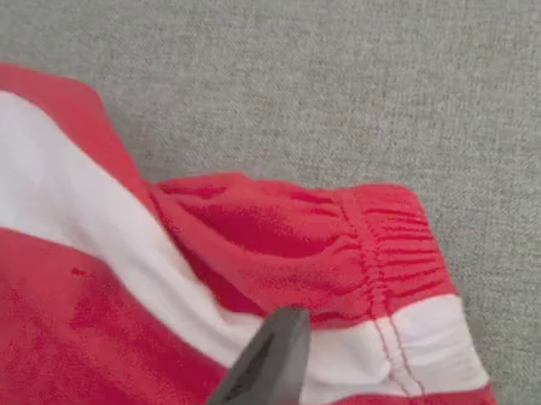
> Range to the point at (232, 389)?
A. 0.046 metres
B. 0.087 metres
B
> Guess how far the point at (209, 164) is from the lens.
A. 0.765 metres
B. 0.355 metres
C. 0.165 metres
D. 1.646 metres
C
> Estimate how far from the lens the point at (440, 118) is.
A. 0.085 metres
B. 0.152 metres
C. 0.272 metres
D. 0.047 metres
B
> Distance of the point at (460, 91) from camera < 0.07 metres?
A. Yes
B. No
B
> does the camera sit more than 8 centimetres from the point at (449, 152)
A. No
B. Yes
B
